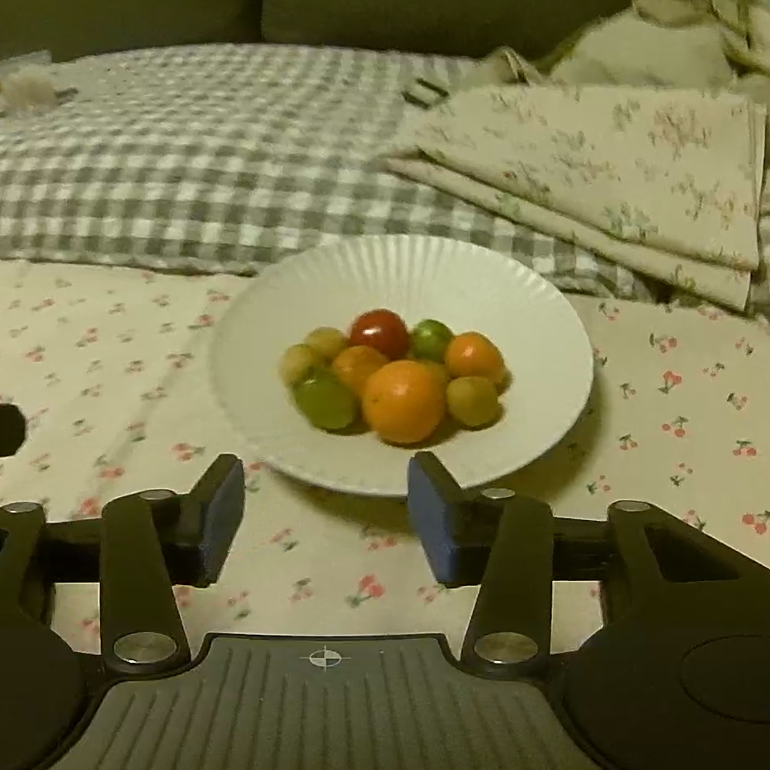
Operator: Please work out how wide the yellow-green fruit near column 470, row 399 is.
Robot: Roughly 1 inch.
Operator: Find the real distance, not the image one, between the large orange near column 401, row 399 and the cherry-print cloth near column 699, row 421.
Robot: Roughly 7 inches.
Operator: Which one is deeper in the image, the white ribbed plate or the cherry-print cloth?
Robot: The white ribbed plate.
